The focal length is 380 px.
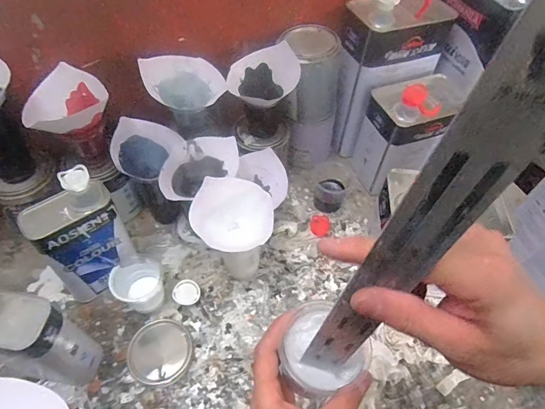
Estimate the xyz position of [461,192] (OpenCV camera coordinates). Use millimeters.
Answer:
(74, -5, 151)

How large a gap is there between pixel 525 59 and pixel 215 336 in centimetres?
56.8

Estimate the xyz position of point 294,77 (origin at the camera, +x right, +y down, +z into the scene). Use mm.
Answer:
(35, -206, 623)

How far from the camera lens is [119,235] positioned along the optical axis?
0.58 m

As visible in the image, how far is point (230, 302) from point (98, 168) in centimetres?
30.9

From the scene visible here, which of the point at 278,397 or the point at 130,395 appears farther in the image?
the point at 130,395

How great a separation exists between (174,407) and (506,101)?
0.56 metres

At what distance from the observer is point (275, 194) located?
67.9cm

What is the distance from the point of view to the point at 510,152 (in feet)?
0.44

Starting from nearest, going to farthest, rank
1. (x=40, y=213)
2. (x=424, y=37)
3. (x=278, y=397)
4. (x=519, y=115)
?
(x=519, y=115) → (x=278, y=397) → (x=40, y=213) → (x=424, y=37)

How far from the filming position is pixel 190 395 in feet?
1.79

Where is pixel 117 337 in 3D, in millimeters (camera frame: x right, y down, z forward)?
(-242, 208, 600)

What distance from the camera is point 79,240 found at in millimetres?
534

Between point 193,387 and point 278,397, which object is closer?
point 278,397

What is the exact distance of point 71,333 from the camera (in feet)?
1.68

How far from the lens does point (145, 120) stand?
63.6 cm

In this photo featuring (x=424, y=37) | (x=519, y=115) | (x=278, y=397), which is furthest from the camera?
(x=424, y=37)

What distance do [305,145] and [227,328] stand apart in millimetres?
381

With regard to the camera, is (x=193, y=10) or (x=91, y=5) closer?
(x=91, y=5)

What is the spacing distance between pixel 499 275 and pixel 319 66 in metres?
0.53

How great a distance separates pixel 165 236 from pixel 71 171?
0.23 metres

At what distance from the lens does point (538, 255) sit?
23.79 inches

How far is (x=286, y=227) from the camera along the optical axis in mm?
702
